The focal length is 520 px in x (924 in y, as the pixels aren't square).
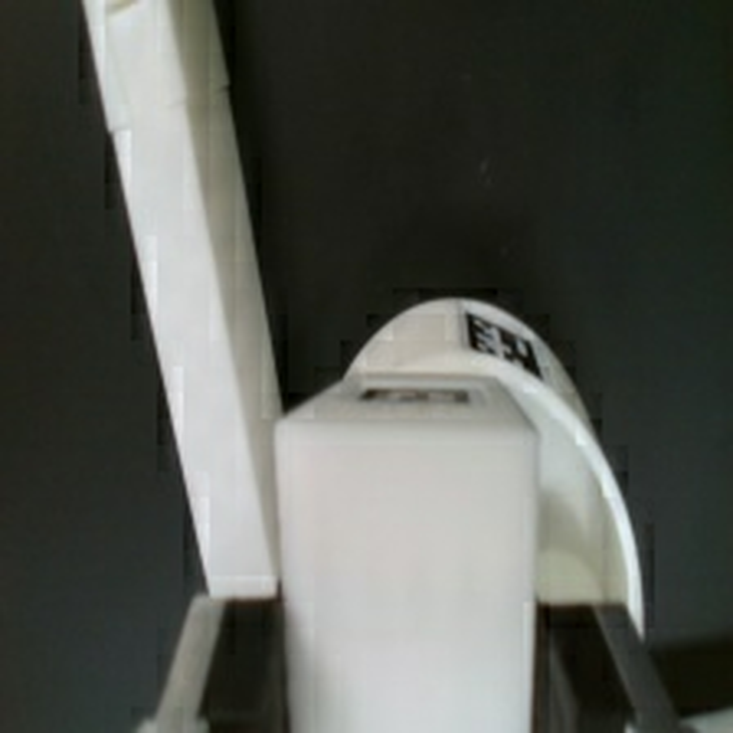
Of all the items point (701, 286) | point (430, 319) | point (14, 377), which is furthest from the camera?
point (14, 377)

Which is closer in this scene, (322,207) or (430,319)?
(430,319)

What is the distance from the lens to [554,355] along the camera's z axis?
161mm

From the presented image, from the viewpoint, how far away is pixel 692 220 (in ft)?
0.49

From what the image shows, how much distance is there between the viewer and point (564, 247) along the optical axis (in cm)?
15.5

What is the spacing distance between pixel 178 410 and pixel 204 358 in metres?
0.01

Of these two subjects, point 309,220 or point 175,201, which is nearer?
point 175,201

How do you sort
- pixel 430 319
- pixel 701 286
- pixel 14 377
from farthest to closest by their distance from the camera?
pixel 14 377
pixel 701 286
pixel 430 319

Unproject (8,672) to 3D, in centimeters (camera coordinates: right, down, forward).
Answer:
(-14.7, 7.1, 20.9)

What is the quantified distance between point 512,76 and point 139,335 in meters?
0.13

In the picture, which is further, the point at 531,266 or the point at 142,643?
the point at 142,643

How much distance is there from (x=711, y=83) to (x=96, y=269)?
7.45 inches

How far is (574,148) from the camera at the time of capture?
15.0 centimetres

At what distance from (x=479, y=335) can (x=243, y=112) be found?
8.4cm

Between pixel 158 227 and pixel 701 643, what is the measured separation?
0.19 m

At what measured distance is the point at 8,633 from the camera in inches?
8.07

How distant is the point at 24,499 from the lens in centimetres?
19.2

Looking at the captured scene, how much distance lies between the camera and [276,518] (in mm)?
156

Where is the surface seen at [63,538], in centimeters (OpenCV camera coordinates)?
(-11.5, 3.7, 19.4)

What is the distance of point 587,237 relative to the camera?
0.15m

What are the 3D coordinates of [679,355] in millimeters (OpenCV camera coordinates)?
(93, -1, 157)

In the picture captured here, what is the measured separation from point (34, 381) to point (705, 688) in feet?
0.79

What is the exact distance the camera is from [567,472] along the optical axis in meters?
0.16
